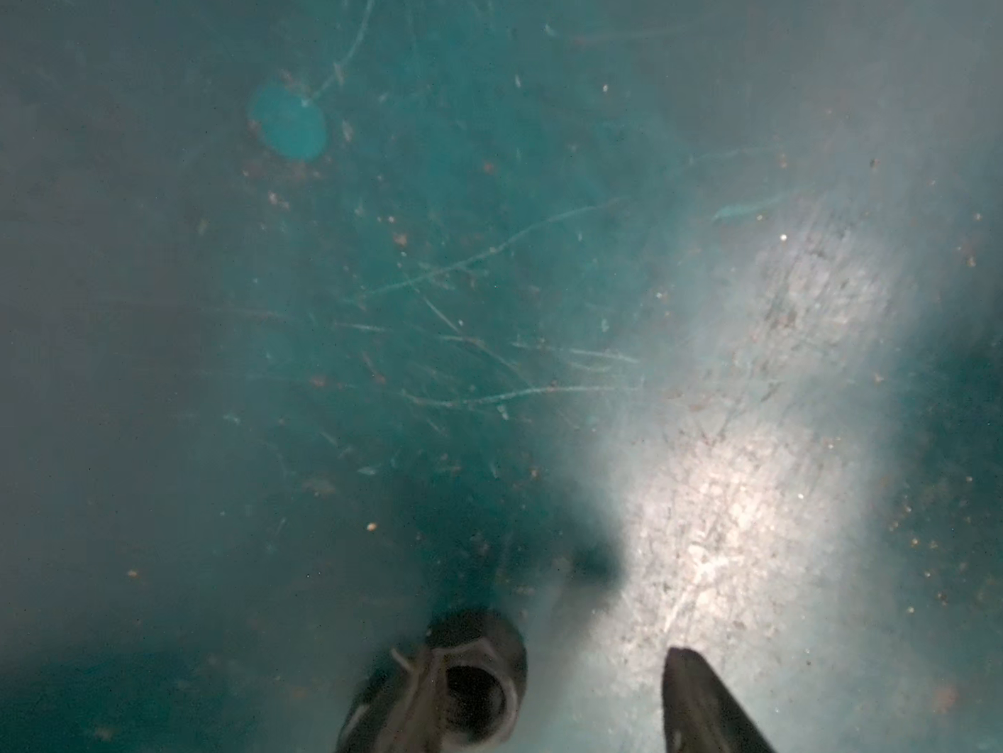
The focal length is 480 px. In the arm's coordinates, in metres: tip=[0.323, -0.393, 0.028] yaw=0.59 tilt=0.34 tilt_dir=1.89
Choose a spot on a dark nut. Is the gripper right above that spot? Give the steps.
Dark nut: at (480, 687)
Spot straight below the gripper: (550, 633)
Gap right in the image ~ -0.016 m
Gap up in the image ~ -0.007 m
Image right, in the arm's axes = (cos(yaw), sin(yaw)) = (cos(0.59), sin(0.59)) = (0.831, 0.556)
Image up, in the arm's axes = (-sin(yaw), cos(yaw)) = (-0.556, 0.831)
Move = gap right * image right + gap up * image up = -0.016 * (0.831, 0.556) + (-0.007) * (-0.556, 0.831) = (-0.009, -0.015) m
Goal = tip + move = (0.323, -0.393) + (-0.009, -0.015) = (0.314, -0.408) m
Length of the move = sqrt((-0.009)**2 + (-0.015)**2) = 0.017 m
Lined up (within 0.02 m)? 0.017 < 0.02, so yes
